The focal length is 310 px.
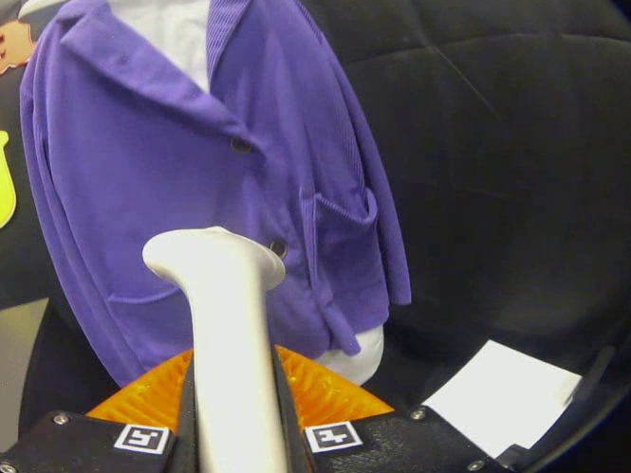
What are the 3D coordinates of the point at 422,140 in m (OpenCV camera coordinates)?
(0.276, -0.258, 0.704)

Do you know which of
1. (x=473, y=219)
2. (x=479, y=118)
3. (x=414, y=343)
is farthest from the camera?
(x=414, y=343)

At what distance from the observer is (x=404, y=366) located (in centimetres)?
103.7

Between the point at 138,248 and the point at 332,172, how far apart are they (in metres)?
0.229

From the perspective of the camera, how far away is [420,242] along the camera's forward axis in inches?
33.03

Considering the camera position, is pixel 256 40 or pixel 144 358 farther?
pixel 144 358

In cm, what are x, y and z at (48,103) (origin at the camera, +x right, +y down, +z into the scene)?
(-24.7, -14.8, 18.9)

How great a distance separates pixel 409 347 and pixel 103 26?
3.953ft

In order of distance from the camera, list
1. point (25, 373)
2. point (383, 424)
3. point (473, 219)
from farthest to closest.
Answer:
point (473, 219) > point (25, 373) > point (383, 424)

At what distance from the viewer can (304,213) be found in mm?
323

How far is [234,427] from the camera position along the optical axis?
0.274 feet

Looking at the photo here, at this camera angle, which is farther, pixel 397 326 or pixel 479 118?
pixel 397 326

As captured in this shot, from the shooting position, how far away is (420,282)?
887mm

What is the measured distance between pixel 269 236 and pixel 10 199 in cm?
82.1

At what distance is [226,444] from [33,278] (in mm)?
960

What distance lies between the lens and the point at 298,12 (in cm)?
28.4

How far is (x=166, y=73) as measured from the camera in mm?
225

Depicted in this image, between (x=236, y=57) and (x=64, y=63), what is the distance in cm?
17.9

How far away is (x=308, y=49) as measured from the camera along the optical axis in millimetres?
298

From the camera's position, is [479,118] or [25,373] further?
[479,118]

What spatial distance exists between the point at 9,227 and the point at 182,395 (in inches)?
36.57

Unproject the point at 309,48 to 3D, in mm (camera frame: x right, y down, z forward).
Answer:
(8, -245, 298)

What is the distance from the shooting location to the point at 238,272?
0.149 m
